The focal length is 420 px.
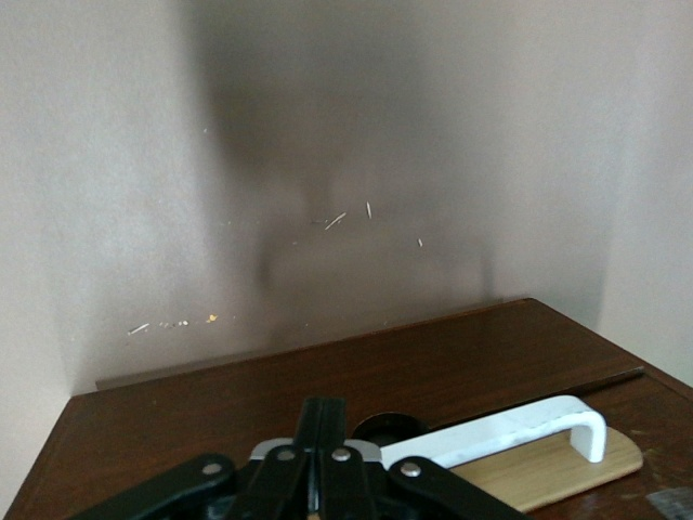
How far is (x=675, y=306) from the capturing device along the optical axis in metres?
0.403

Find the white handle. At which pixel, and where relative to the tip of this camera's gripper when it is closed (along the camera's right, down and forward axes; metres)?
(509,432), offset (0.073, 0.003, -0.001)

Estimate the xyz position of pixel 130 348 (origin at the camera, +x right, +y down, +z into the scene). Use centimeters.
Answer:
(-13.9, 5.3, 26.5)

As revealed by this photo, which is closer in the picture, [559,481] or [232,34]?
[559,481]

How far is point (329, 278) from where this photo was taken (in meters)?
0.290

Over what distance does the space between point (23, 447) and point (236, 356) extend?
14.3 cm

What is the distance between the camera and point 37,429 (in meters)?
0.265

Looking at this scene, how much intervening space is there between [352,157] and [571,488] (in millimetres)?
207

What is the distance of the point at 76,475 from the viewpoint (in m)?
0.195

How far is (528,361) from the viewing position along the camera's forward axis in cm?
25.5

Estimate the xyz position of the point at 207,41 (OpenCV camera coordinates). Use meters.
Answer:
(-0.078, -0.121, 0.227)

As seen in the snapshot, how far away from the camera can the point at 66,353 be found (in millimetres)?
255

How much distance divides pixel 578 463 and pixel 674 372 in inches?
14.10

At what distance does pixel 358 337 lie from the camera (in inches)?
11.89

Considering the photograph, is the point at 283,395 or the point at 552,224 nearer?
the point at 283,395

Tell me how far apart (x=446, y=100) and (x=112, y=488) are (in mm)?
283

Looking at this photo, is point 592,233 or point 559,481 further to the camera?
point 592,233

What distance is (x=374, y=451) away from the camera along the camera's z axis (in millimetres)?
155
